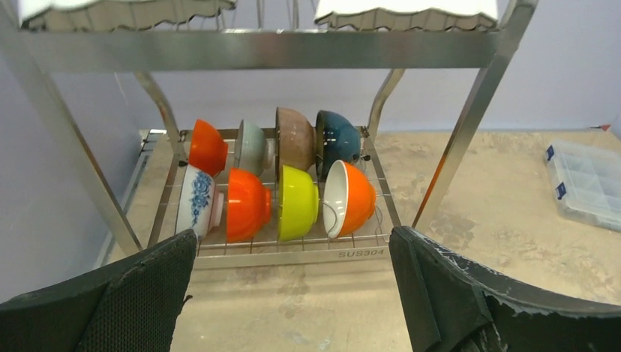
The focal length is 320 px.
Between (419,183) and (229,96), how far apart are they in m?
0.442

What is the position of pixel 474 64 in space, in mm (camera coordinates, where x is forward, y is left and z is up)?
(269, -138, 94)

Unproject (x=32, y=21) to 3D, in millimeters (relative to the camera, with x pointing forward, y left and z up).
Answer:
(208, 177, 99)

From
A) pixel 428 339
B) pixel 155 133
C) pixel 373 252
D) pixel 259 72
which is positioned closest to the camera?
pixel 428 339

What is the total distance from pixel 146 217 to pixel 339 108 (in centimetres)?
45.5

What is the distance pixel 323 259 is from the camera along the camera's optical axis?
45.7 centimetres

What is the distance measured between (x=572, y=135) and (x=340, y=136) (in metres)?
0.665

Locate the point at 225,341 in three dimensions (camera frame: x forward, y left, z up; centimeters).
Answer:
(42.6, 11.3, -22.0)

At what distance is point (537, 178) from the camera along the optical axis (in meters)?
0.669

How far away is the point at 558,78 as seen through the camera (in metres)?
0.732

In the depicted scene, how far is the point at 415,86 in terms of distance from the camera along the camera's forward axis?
722 millimetres

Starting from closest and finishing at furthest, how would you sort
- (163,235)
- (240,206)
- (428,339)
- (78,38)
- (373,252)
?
(428,339) → (78,38) → (240,206) → (163,235) → (373,252)

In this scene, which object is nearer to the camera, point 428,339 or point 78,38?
point 428,339

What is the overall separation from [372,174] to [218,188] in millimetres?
312

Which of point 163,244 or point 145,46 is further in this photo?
point 145,46

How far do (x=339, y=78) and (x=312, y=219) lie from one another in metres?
0.370

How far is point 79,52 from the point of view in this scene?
0.231 metres

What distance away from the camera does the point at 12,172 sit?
392 mm

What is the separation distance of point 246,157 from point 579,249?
0.592m

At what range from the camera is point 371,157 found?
68.3cm

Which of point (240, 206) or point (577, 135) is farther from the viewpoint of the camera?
point (577, 135)

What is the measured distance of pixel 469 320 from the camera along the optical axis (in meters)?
0.078

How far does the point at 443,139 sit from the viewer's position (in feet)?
2.465
